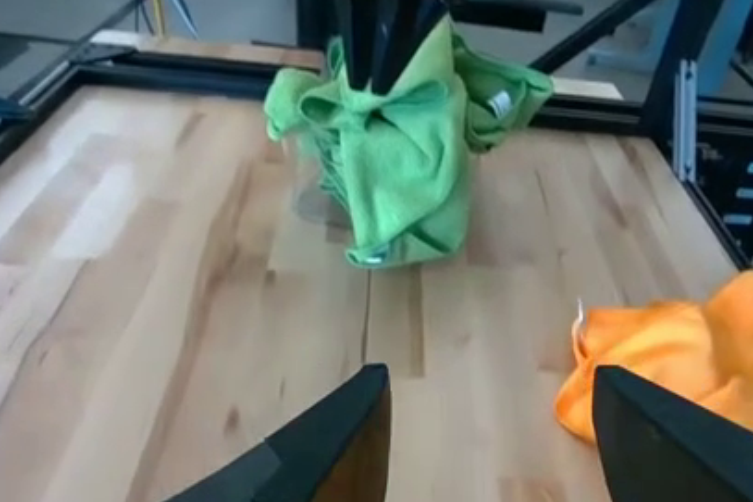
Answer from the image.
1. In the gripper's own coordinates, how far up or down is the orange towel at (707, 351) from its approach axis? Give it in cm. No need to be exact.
Down by 13 cm.
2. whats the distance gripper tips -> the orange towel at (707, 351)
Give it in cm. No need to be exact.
35 cm.
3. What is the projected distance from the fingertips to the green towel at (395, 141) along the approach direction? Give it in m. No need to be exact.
0.37 m.
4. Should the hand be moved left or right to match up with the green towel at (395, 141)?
Left.
